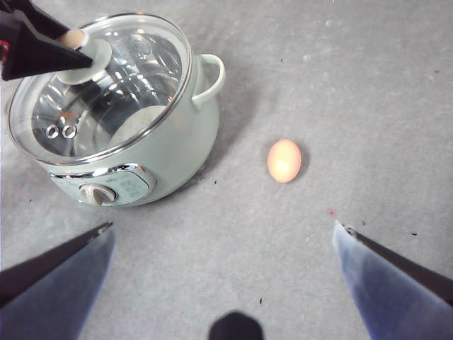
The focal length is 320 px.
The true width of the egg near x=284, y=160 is 1.7 inches.
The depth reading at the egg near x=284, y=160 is 15.5 inches.
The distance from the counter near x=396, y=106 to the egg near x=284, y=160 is 7.0 inches.
